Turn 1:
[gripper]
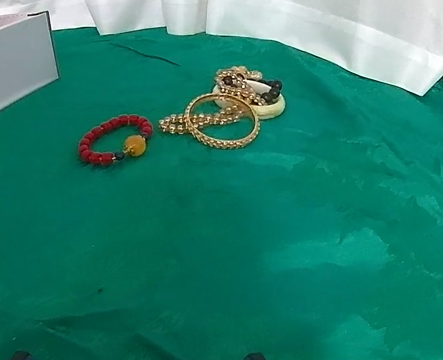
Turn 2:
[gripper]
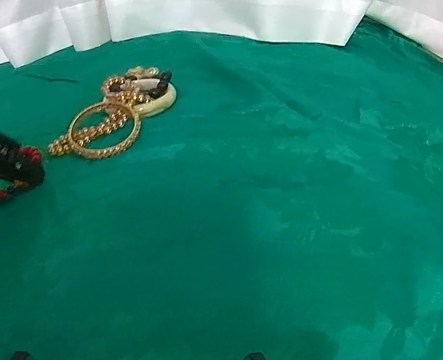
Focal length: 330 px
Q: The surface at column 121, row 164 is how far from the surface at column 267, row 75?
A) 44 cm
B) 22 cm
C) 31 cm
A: B
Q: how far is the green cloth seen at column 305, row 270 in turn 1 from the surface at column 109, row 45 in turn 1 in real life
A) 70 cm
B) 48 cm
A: B
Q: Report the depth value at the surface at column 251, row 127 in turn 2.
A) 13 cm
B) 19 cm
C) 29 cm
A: C
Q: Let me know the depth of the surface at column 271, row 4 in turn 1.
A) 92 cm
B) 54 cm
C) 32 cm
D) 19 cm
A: B
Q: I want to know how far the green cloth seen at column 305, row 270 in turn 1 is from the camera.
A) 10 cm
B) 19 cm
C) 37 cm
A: B
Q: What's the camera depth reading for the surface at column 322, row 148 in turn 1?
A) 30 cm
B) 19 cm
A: A
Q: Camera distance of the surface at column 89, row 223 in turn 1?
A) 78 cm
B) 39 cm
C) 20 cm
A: C
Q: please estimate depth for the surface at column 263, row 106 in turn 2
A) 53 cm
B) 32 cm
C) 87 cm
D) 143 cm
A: B
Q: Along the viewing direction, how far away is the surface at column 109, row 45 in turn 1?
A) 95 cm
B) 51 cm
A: B
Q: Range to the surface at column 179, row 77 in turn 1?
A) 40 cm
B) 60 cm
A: A
